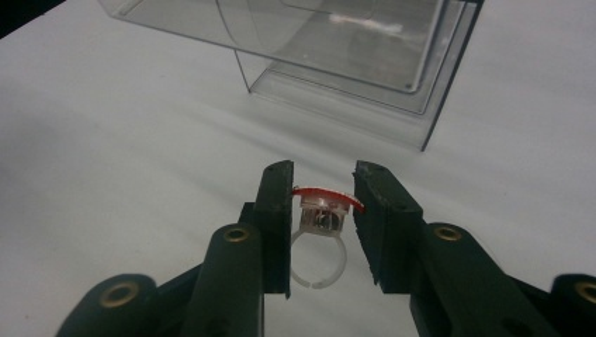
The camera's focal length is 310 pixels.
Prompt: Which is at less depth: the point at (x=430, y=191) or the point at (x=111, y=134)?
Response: The point at (x=430, y=191).

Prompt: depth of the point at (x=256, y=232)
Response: Around 2.7 inches.

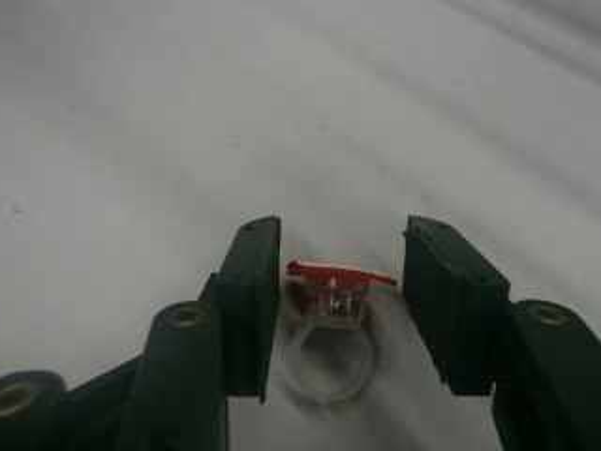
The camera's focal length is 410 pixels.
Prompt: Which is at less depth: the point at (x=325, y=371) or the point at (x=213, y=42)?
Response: The point at (x=325, y=371).

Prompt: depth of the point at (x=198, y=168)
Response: Around 5.3 inches.

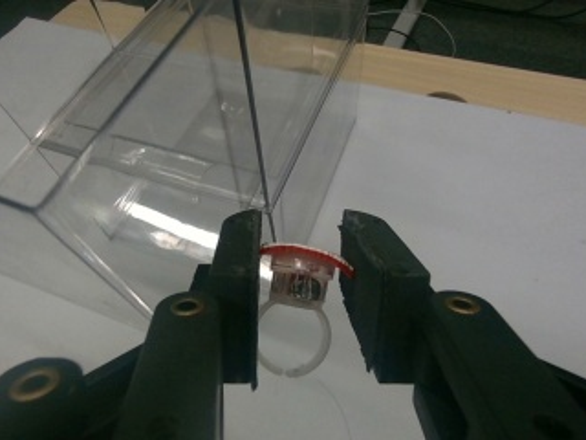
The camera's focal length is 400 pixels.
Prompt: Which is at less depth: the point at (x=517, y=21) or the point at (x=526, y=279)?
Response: The point at (x=526, y=279).

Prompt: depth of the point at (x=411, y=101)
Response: Around 15.2 inches.

